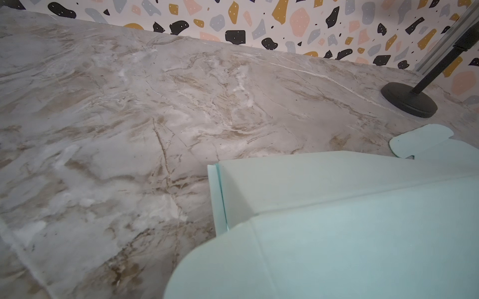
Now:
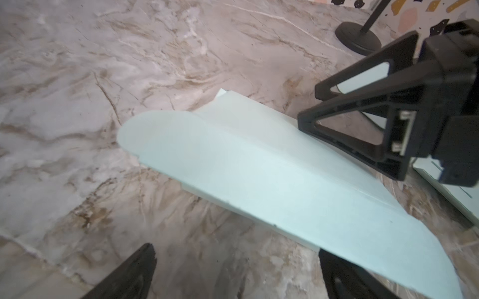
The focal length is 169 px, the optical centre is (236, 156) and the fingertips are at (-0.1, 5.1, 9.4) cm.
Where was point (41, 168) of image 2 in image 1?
[90, 208]
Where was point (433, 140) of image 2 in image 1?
out of view
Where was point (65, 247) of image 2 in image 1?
out of view
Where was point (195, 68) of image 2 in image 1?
[241, 120]
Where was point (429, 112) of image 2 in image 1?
out of view
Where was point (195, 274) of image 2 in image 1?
out of view
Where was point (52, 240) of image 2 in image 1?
[80, 296]
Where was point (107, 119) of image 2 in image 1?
[156, 164]
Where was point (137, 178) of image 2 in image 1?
[174, 232]
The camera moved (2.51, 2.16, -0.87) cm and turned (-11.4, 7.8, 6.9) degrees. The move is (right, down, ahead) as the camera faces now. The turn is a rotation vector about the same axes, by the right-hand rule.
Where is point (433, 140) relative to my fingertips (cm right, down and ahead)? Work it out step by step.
Same point in image 1: out of view, so can't triangulate
Depth by eye ~ 9.4 cm
Right of the camera = (x - centre x) * depth / focal length = (433 - 236) * 9.4 / 169 = 11.0 cm
Down from the camera = (y - centre y) * depth / focal length = (140 - 156) * 9.4 / 169 = -0.9 cm
From the fingertips = (right, down, depth) - fingertips = (11.0, -0.9, 9.4) - (-0.1, 5.1, 9.4) = (11.1, -6.0, 0.0) cm
Between the fingers? no
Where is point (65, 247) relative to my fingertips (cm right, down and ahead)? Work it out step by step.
Same point in image 1: out of view, so can't triangulate
Depth by eye ~ 12.8 cm
Right of the camera ~ -13.0 cm
Down from the camera ~ 6.4 cm
From the fingertips = (right, down, depth) - fingertips = (-13.0, 6.4, 12.8) - (-0.1, 5.1, 9.4) = (-12.9, 1.3, 3.4) cm
Between the fingers? no
